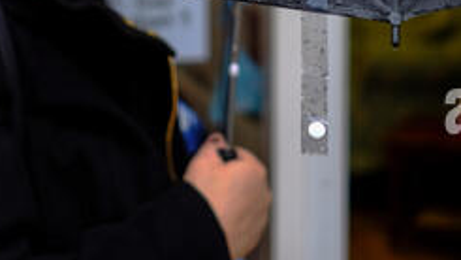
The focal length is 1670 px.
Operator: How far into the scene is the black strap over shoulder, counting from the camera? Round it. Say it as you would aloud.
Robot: five feet
